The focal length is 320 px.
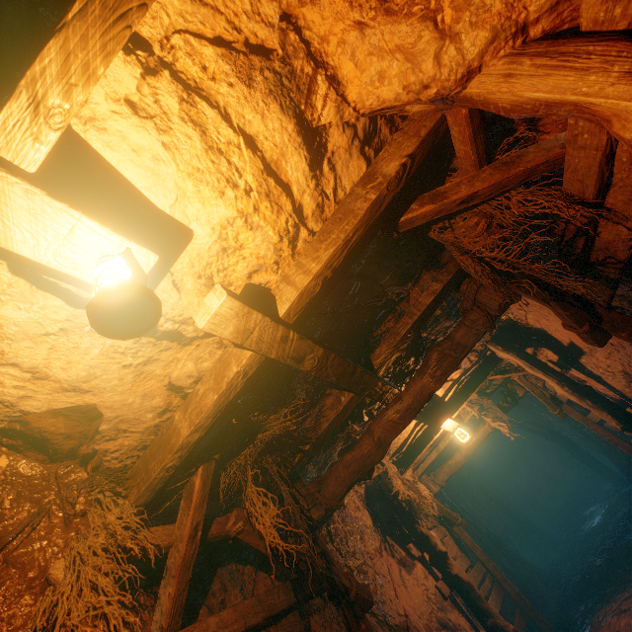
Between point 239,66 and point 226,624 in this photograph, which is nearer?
point 239,66

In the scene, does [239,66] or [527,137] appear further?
[527,137]

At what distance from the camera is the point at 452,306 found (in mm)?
5176

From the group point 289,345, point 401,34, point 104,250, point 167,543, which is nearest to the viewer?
point 104,250

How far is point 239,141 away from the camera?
1.95 metres

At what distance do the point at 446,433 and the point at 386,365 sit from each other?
22.8 ft

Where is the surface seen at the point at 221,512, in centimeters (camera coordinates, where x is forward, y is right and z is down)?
(420, -125, 260)

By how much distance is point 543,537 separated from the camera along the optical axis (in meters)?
15.7

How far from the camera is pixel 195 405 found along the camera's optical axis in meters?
2.55

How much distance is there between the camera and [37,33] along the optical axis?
136cm

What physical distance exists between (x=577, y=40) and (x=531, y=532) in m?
18.6

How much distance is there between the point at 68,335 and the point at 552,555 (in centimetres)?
1910

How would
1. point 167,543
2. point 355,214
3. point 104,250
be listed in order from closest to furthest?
point 104,250 < point 355,214 < point 167,543

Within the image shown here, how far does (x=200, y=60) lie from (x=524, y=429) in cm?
1933

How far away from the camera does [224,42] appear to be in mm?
1751

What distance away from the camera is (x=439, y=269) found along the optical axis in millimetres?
4281

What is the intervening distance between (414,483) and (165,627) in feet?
18.6

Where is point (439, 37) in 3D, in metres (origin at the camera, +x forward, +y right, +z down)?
(1.69, 0.66, -1.49)

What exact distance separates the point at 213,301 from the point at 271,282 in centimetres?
72

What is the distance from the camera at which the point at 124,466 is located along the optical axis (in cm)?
290

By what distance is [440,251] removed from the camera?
4117 millimetres

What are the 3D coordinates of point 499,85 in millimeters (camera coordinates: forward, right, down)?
(1669, 967, -1218)
